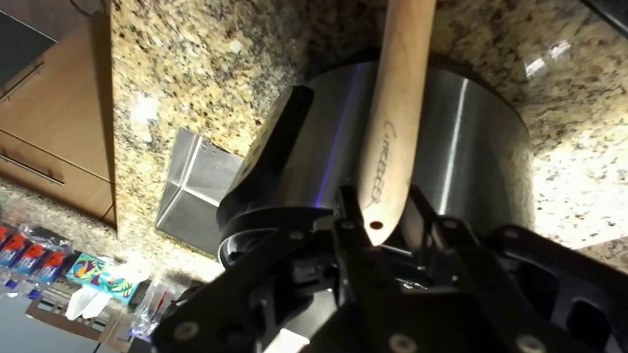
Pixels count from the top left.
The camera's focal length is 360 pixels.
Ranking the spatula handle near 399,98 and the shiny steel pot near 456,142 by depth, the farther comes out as the shiny steel pot.
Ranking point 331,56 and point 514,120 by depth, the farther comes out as point 331,56.
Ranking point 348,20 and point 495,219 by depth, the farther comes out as point 348,20.
